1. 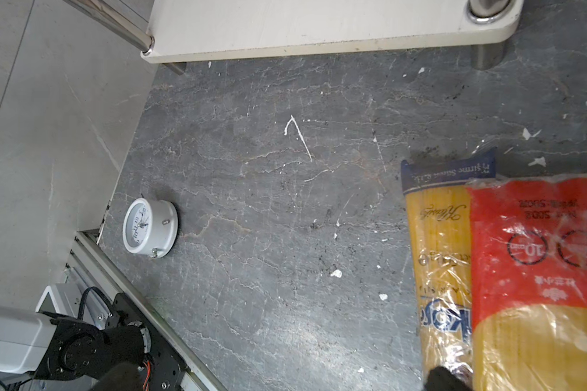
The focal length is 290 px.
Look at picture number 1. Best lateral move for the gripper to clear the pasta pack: left.
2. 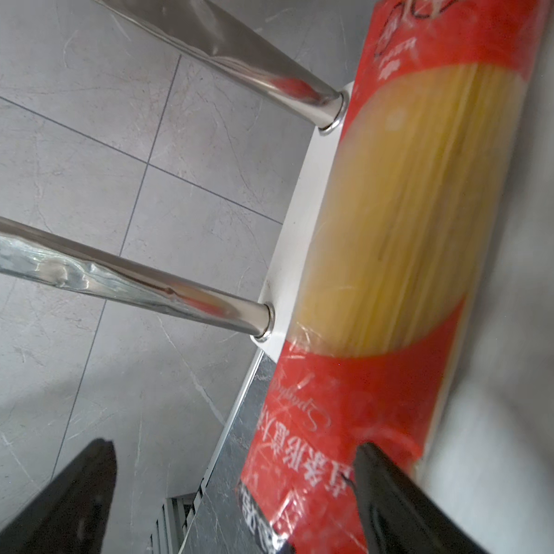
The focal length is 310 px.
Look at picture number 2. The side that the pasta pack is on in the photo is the right.
